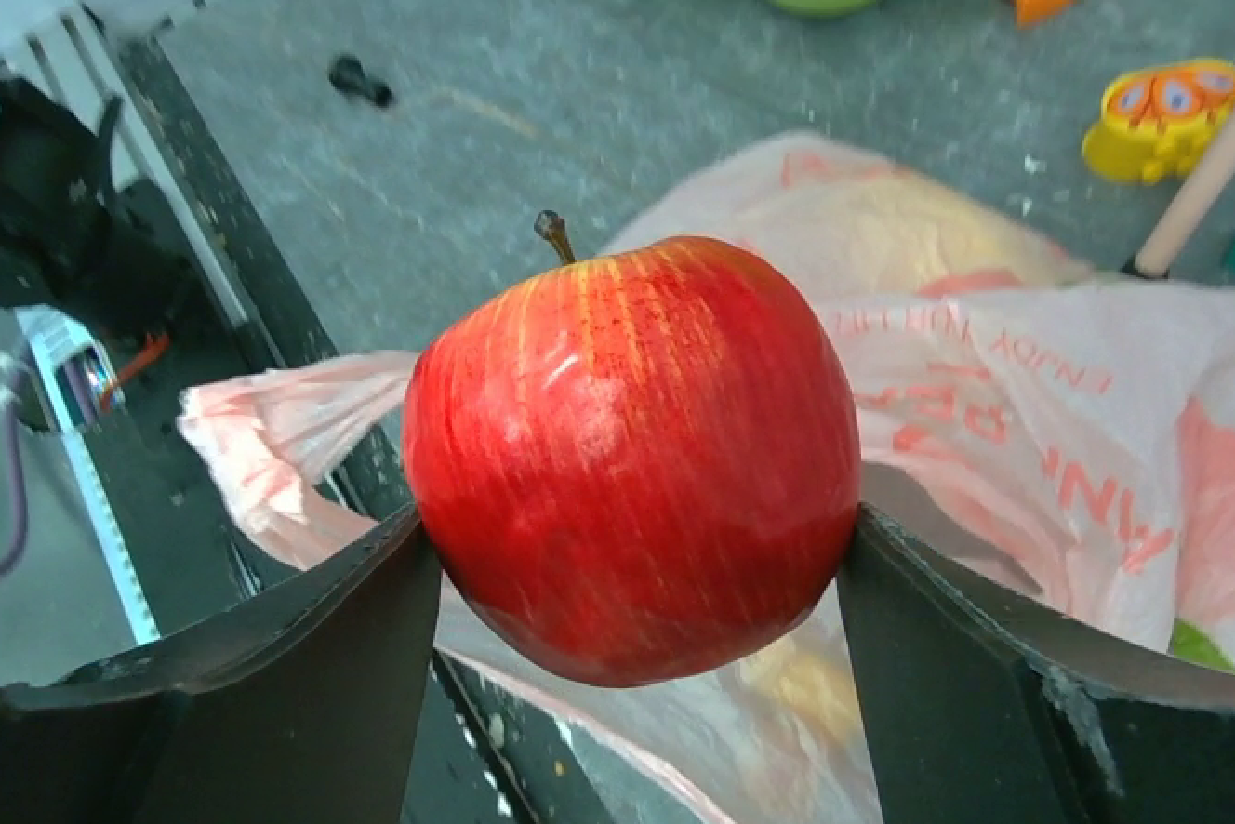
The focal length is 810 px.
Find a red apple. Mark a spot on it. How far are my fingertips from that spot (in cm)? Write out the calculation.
Where the fingertips would meet: at (642, 519), depth ≈ 14.9 cm
Red apple: at (633, 447), depth ≈ 10.7 cm
Forward = object depth − fingertip depth = 10.7 − 14.9 = -4.2 cm
Right of the fingertips ≈ -0.1 cm
Down from the fingertips ≈ -1.4 cm
Total distance = √(forward² + right² + down²) = √((-4.2)² + (-0.1)² + (-1.4)²) = 4.4 cm
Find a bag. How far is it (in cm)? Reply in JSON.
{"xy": [1154, 447], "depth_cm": 20.8}
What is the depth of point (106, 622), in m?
0.416
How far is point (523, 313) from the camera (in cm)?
11.6
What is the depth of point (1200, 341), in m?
0.229
